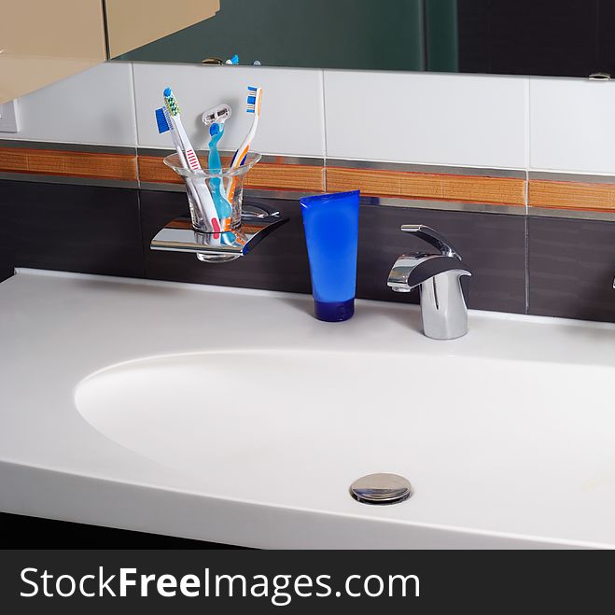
The blue plastic tube is approximately 6 centimetres in width.
From the viewpoint of this photo, the blue plastic tube is 194 centimetres away.
Looking at the blue plastic tube and the white toothbrush @ (x=190, y=162), the one that is larger in reality is the white toothbrush.
Relative to the camera, the white toothbrush @ (x=190, y=162) sits at a depth of 192 centimetres.
